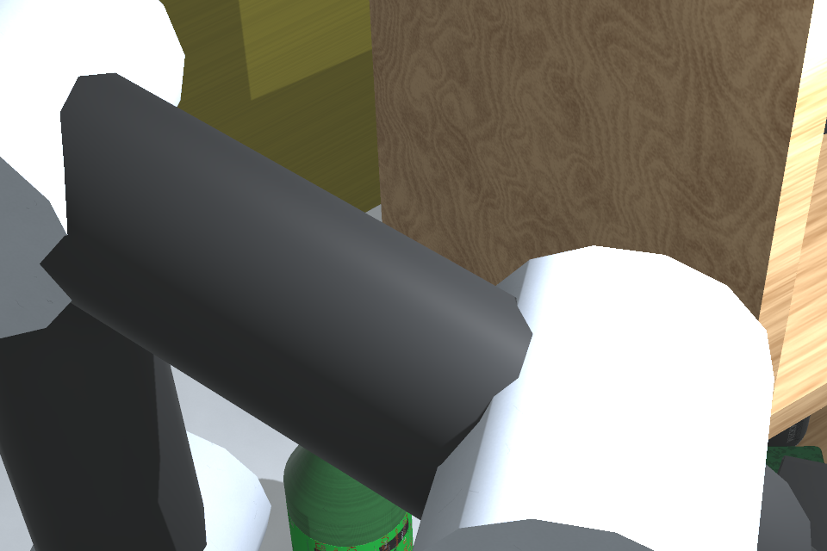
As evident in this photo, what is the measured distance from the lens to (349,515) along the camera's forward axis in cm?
81.1

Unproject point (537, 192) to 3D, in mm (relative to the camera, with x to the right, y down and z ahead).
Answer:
(55, -37, 720)

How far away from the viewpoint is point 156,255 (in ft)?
1.62

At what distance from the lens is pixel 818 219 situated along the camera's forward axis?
750 millimetres

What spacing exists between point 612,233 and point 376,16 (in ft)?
0.60

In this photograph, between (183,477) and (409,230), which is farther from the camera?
(409,230)

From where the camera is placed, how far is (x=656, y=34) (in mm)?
591

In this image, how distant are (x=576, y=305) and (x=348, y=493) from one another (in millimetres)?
359

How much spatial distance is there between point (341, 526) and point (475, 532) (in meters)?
0.39

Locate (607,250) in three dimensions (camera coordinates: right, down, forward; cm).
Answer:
(5.9, -0.8, 48.8)

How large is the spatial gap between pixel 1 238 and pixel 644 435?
0.704ft

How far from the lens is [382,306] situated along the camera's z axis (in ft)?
1.56

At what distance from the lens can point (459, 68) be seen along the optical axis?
2.412 ft

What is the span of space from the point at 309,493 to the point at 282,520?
0.16 m

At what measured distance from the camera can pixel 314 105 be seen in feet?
4.50

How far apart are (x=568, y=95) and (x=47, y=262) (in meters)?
0.24

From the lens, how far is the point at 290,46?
4.310 feet

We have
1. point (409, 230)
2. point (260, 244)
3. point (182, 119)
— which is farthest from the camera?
point (409, 230)

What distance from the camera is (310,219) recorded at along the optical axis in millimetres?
493

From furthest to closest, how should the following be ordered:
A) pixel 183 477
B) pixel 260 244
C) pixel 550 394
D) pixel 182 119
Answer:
1. pixel 183 477
2. pixel 182 119
3. pixel 260 244
4. pixel 550 394

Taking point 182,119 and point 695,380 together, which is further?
point 182,119

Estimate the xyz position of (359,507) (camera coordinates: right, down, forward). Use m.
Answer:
(-0.027, 0.116, 0.811)

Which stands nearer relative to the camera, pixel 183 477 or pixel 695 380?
pixel 695 380
